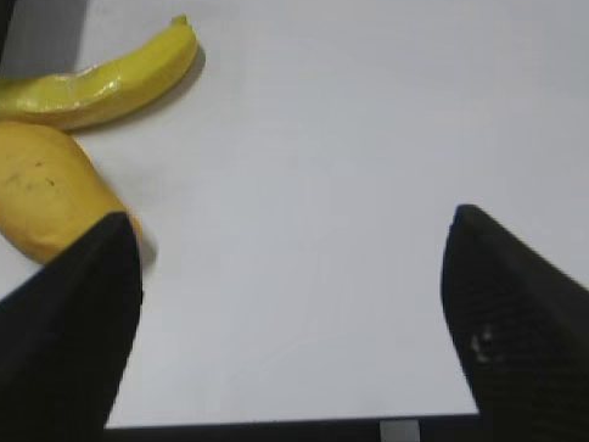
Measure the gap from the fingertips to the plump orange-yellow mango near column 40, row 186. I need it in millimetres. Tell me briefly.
I'd put it at 242 millimeters.

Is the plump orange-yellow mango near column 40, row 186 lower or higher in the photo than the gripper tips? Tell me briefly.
In the photo, the plump orange-yellow mango near column 40, row 186 appears higher than the gripper tips.

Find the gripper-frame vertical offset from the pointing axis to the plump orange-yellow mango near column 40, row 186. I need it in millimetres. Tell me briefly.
The gripper should go 84 millimeters down.

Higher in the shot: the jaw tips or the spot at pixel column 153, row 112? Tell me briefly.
In the shot, the spot at pixel column 153, row 112 appears higher than the jaw tips.

